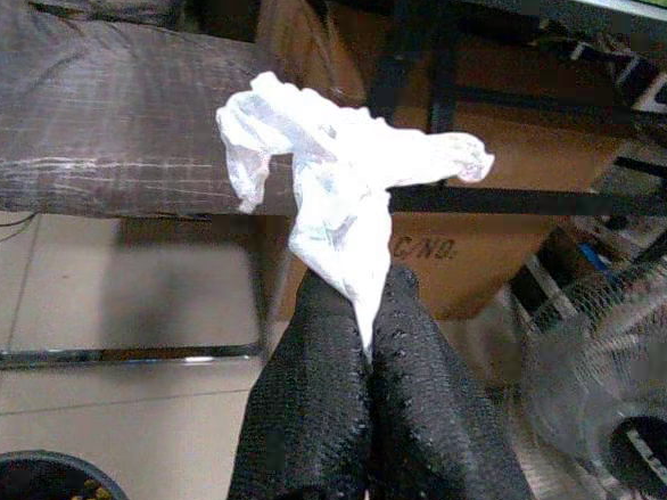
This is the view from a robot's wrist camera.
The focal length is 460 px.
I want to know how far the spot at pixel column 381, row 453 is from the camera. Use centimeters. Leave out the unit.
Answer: 5.9
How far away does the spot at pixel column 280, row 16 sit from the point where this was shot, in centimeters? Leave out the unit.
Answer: 91.6
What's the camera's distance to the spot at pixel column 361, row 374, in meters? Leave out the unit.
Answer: 0.064
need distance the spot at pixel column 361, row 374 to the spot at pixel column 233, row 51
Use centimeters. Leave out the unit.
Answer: 80.2
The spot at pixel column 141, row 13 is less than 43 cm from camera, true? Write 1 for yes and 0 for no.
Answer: 0
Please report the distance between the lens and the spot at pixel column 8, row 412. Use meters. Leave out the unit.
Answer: 0.706
